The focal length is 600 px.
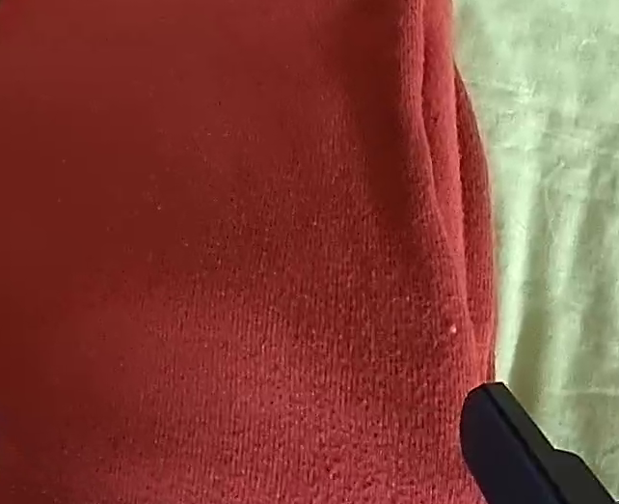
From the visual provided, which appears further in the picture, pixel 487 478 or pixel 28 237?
pixel 28 237

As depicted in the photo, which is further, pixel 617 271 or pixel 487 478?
pixel 617 271

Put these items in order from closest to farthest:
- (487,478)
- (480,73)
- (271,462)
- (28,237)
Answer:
(487,478) → (271,462) → (28,237) → (480,73)

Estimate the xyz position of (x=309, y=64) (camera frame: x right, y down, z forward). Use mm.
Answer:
(1, -66, 203)

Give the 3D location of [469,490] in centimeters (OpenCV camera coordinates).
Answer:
(4.1, 5.9, 13.5)

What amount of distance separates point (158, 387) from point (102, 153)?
8.8 cm

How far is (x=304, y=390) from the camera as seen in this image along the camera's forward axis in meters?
0.152

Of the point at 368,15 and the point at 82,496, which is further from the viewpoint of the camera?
the point at 368,15

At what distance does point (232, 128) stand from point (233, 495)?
0.379 feet

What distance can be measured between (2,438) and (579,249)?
202 mm

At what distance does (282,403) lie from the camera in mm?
152

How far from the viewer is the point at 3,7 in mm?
259

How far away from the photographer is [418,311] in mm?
155

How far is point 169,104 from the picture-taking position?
0.662 feet

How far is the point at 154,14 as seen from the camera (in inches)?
9.01

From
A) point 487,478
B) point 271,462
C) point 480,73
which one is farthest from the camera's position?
point 480,73

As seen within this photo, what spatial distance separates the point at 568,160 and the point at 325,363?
0.427 ft

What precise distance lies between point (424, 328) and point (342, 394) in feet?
0.089

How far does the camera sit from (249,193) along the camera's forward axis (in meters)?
0.179

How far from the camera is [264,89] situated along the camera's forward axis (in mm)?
199

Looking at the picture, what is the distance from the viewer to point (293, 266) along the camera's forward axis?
6.55 inches

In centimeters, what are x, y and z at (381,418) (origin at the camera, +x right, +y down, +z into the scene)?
(1.9, 4.2, 14.5)

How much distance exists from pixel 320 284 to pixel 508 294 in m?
0.073
